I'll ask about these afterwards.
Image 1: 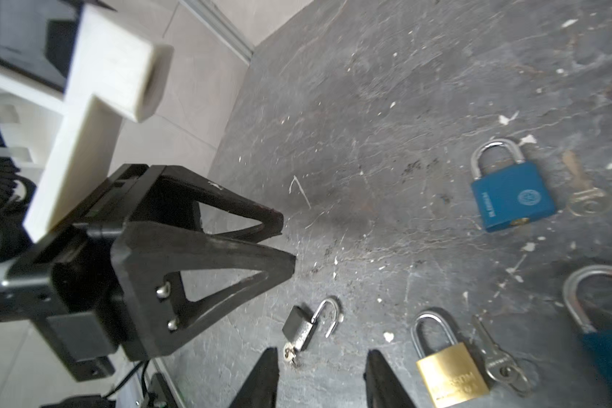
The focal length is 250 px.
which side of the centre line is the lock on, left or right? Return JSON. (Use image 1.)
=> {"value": "right"}
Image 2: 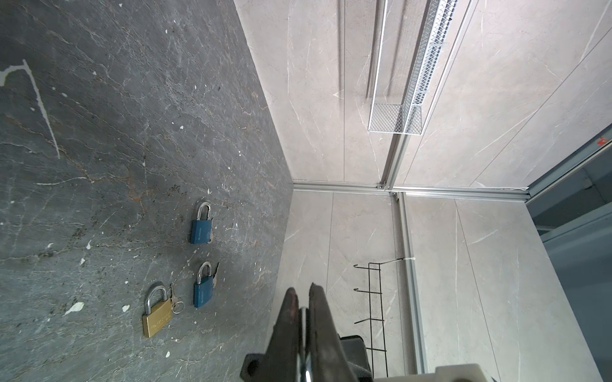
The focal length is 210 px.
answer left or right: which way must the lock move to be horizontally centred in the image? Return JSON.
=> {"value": "right"}
